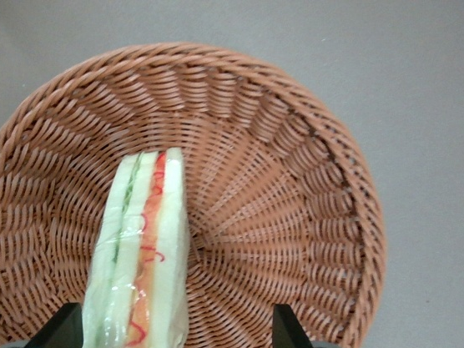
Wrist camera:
**For someone behind the camera facing the same way, is the wrapped sandwich located at <143, 267> on their right-hand side?**
No.

**Is the wicker basket located at <302, 218>'s pixel x-coordinate less than half the image width?**
No.

**To tow the wrapped sandwich located at <143, 267> further from the centre of the photo, which side of it should the rope be tied to, left or right?**
Left.

